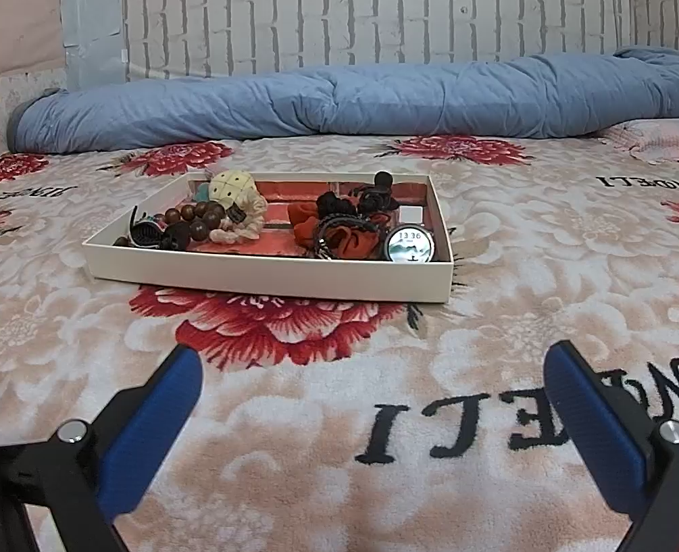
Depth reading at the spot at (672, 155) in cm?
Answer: roughly 68 cm
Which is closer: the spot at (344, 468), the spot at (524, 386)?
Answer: the spot at (344, 468)
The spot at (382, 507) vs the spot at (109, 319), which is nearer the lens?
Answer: the spot at (382, 507)
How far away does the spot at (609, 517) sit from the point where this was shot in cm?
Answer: roughly 13 cm
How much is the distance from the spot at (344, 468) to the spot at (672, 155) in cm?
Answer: roughly 95 cm
